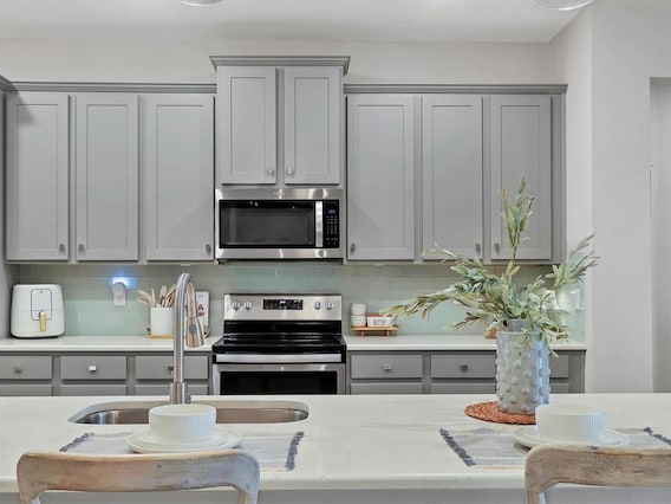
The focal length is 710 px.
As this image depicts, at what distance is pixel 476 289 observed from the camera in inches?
75.1

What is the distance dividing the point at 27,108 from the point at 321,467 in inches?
129

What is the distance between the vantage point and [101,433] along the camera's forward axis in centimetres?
170

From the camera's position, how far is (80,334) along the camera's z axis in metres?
4.24

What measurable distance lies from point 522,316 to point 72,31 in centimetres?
333

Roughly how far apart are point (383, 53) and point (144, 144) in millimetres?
1532

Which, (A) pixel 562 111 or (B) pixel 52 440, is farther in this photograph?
(A) pixel 562 111

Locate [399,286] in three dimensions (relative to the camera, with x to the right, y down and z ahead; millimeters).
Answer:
(389, 211, 4314)

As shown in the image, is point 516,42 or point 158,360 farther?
point 516,42

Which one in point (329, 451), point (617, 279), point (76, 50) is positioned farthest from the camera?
point (76, 50)

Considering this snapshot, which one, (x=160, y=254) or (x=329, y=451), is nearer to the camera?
(x=329, y=451)

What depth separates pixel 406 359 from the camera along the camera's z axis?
3719 mm

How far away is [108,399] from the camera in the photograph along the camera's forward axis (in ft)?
7.06

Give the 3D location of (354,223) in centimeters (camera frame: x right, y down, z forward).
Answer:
(11, -16, 399)

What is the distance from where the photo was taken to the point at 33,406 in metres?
2.03

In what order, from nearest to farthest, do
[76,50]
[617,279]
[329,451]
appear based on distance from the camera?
1. [329,451]
2. [617,279]
3. [76,50]

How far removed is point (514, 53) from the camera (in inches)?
172

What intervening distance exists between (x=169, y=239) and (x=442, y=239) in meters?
1.52

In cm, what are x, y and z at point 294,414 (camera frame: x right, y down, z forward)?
(-12, 48, 209)

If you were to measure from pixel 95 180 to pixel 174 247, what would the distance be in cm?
58

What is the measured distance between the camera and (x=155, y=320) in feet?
13.3

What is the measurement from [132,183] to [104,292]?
74 centimetres

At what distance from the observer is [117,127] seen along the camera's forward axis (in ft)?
13.0
